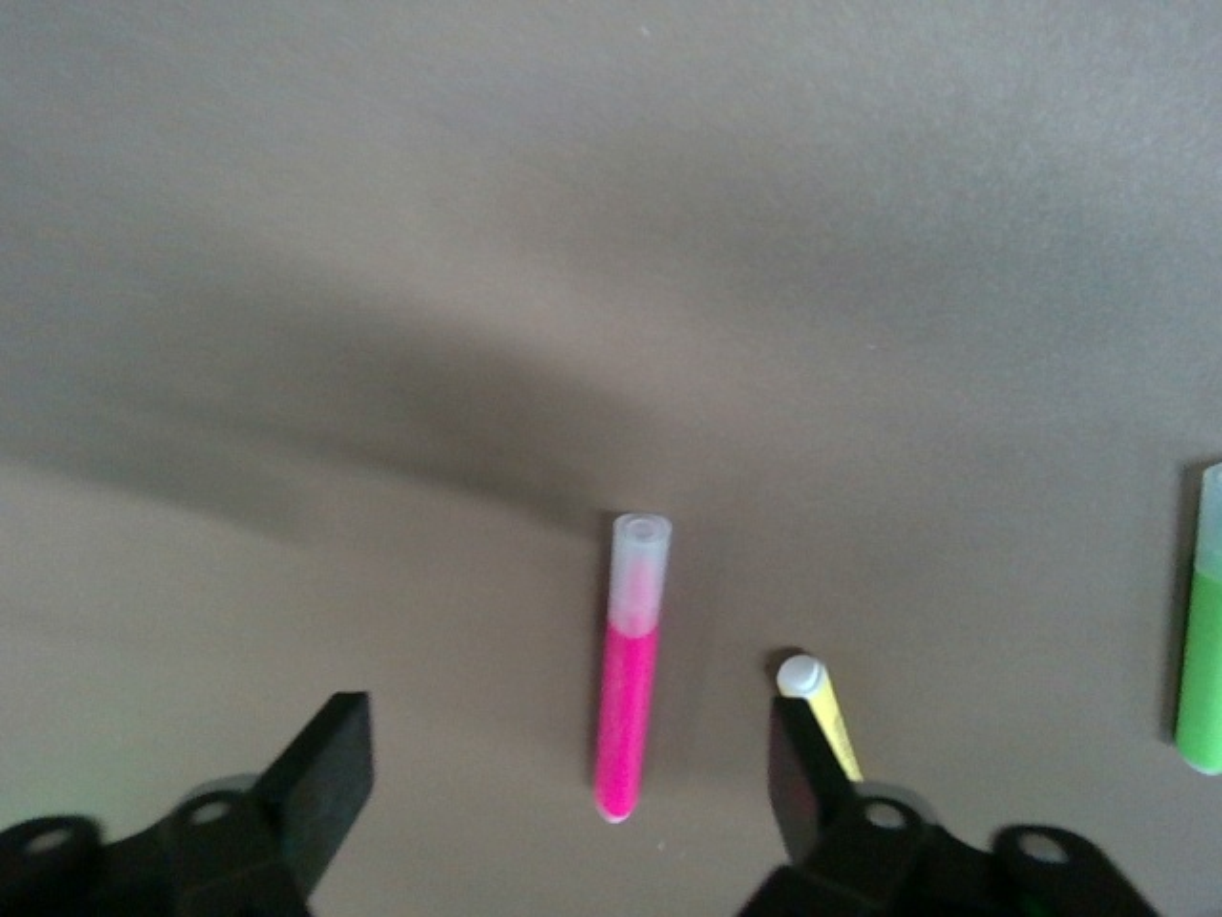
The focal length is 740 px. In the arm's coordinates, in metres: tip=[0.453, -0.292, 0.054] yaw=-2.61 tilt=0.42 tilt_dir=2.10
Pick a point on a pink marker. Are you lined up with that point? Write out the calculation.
Pink marker: at (642, 535)
Going straight down, the gripper lands at: (580, 566)
Offset right in the picture ≈ 0.019 m
Offset up in the picture ≈ 0.014 m
Picture right, in the arm's axes = (cos(yaw), sin(yaw)) = (cos(-2.61), sin(-2.61)) = (-0.862, -0.507)
Picture up, in the arm's axes = (-sin(yaw), cos(yaw)) = (0.507, -0.862)
Move = offset right × picture right + offset up × picture up = 0.019 × (-0.862, -0.507) + 0.014 × (0.507, -0.862) = (-0.009, -0.022) m
Goal = tip + move = (0.453, -0.292) + (-0.009, -0.022) = (0.444, -0.314) m
Distance to move = √((-0.009)² + (-0.022)²) = 0.024 m
Lined up (within 0.02 m)? 0.024 ≥ 0.02, so no
